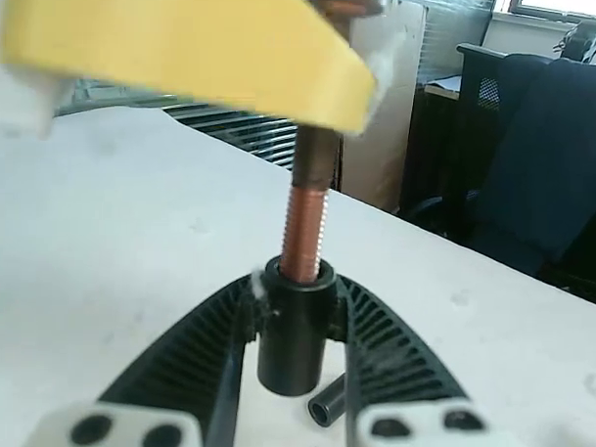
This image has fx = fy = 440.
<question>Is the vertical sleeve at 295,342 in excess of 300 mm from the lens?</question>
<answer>Nope.</answer>
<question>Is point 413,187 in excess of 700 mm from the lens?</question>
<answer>Yep.</answer>
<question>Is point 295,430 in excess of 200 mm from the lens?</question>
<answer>Yep.</answer>
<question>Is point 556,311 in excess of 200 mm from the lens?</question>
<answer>Yep.</answer>
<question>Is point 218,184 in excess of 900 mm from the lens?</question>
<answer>Nope.</answer>
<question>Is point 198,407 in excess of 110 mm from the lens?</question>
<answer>Nope.</answer>
